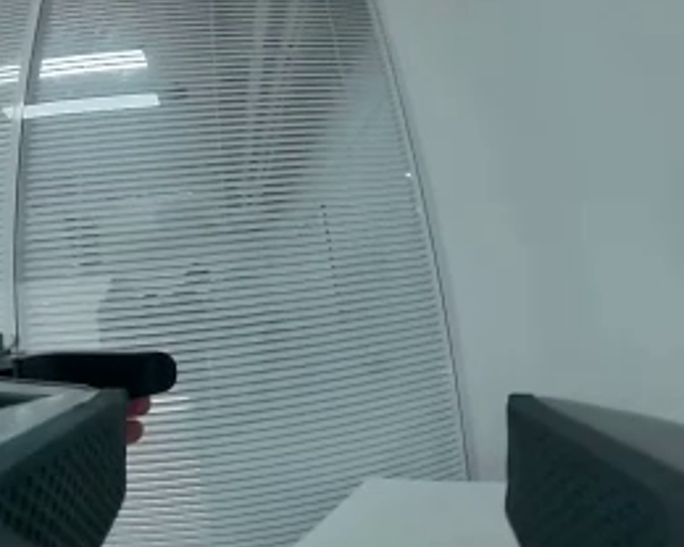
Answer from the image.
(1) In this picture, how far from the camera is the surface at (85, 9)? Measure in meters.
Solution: 0.943
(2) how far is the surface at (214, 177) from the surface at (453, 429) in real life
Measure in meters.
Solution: 0.957
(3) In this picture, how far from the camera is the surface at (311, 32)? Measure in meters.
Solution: 1.118
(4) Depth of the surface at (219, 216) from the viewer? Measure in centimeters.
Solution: 100.2
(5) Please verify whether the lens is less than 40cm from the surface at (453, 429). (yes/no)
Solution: no
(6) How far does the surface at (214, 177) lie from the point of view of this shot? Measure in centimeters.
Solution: 100.7
